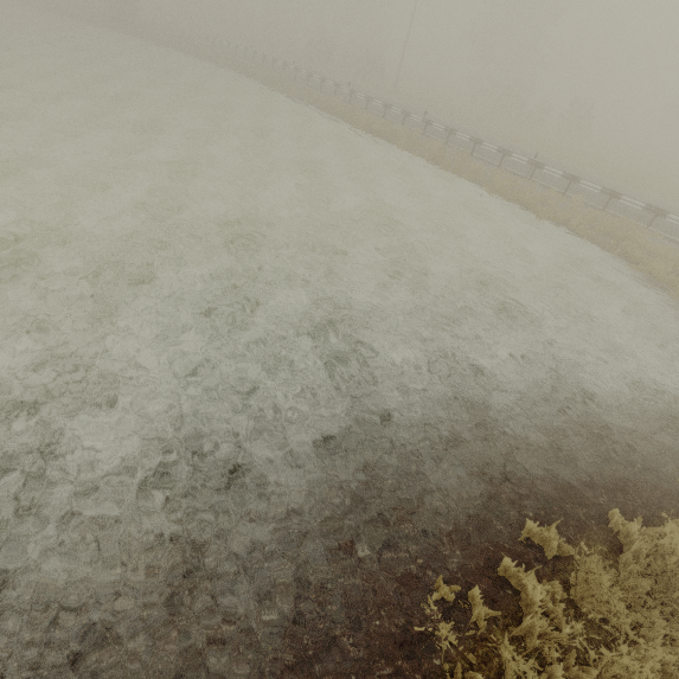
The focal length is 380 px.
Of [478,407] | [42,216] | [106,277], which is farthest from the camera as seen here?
[42,216]

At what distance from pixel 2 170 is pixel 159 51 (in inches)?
1267

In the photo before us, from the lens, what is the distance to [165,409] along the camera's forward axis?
5.79 meters

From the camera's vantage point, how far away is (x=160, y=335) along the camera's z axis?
708 centimetres

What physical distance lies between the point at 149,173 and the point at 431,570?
14.7m

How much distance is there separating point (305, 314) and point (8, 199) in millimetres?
9166

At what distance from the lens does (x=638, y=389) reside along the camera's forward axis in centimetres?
823

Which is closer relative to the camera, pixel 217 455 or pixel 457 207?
pixel 217 455

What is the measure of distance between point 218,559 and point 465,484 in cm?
350

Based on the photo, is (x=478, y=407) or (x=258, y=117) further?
(x=258, y=117)

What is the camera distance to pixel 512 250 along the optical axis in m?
13.6

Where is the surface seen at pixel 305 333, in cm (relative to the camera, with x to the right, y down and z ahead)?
(-71, -12, 781)

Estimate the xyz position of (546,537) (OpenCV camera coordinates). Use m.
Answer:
(2.70, 2.58, 4.89)

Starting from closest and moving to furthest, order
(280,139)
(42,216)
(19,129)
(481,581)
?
1. (481,581)
2. (42,216)
3. (19,129)
4. (280,139)

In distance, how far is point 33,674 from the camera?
3311 mm

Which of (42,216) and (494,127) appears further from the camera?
(494,127)

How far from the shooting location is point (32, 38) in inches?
1164

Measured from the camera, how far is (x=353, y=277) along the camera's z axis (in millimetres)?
10028

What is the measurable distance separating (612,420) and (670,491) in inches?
58.0

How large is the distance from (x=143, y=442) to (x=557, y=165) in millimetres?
27650

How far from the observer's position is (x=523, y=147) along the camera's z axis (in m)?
28.1
